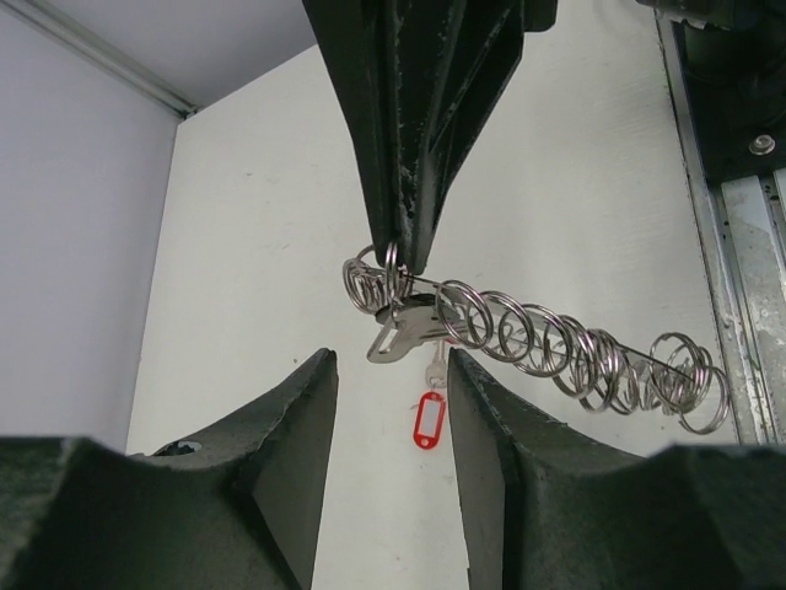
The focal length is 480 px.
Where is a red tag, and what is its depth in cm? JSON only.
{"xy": [426, 433], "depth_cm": 41.4}
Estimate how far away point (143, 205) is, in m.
0.76
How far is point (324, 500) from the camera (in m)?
0.46
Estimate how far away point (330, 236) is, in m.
0.54
